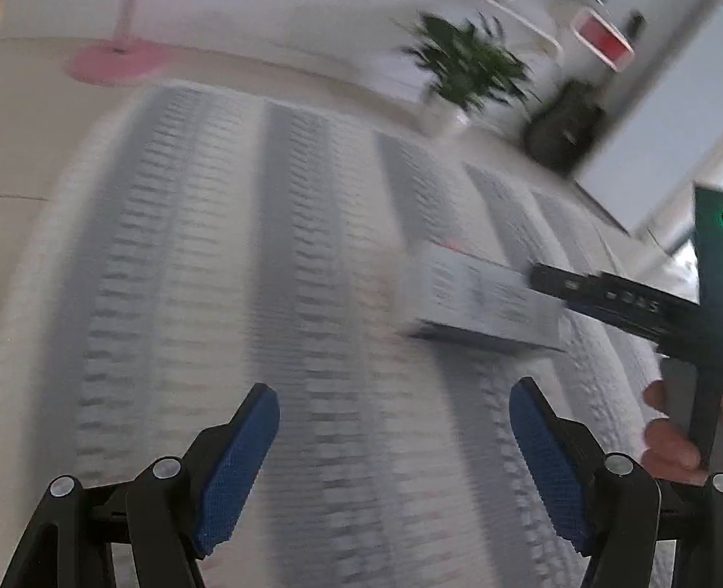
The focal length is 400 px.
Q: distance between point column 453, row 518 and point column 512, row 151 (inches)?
74.7 inches
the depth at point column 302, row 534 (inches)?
6.2 inches
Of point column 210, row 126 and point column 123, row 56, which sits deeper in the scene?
point column 123, row 56
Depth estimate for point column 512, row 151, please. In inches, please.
69.0 inches
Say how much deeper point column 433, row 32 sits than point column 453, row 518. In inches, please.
37.9 inches
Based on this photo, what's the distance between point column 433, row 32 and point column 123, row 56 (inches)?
42.3 inches
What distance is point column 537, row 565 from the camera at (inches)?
7.1 inches
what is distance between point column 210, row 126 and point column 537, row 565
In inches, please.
16.0 inches
